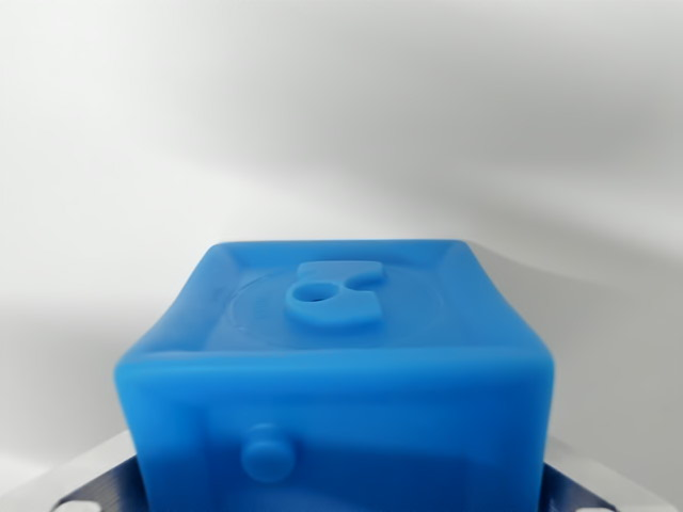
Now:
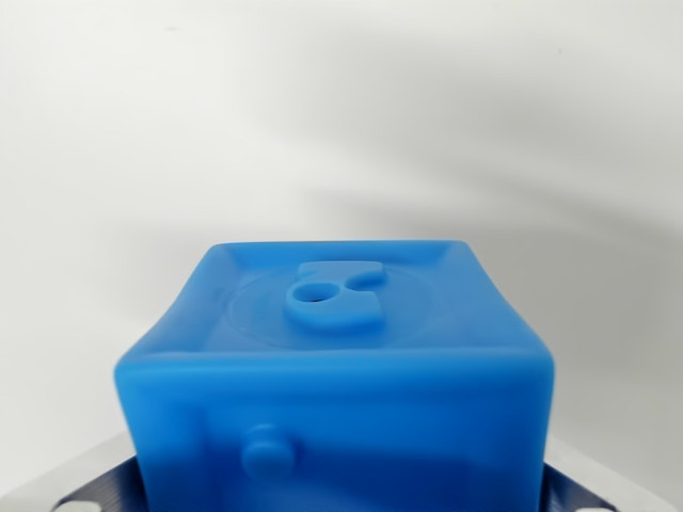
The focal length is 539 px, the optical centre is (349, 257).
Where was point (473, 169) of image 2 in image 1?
[578, 215]
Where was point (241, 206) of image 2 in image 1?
[171, 279]
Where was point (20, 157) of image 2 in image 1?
out of view
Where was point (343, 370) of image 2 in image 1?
moved
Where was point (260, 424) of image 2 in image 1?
moved
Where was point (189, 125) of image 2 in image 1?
[71, 140]
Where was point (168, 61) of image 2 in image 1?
[25, 24]
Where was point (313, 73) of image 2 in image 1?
[293, 44]
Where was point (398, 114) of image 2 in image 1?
[448, 120]
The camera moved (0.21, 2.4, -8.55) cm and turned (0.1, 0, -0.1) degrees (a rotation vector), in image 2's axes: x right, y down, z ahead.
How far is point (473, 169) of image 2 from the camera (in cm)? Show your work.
Match in image 1: (578, 215)
Lens distortion: small
Without the rotation = (578, 215) rotated by (-0.1, 0, 0.1) degrees = (578, 216)
Shift in x = 578 − 473 = 105 px
Pixels from centre = 578 − 349 = 229 px
Depth = (focal length × move right − pixels from centre × move ahead) ÷ shift = (539 × 0.21 − 229 × (-8.55)) ÷ 105 = (113.19 − (-1957.95)) ÷ 105 = 2071.14 ÷ 105 = 19.7 cm
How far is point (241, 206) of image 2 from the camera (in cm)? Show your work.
Match in image 1: (171, 279)
Lens distortion: small
Without the rotation = (171, 279) rotated by (-0.1, 0, 0.1) degrees = (171, 280)
Shift in y = 280 − 206 = 74 px
Pixels from centre = 280 − 257 = 23 px
Depth = (focal length × move down − pixels from centre × move ahead) ÷ shift = (539 × 2.4 − 23 × (-8.55)) ÷ 74 = (1293.6 − (-196.65)) ÷ 74 = 1490.25 ÷ 74 = 20.1 cm
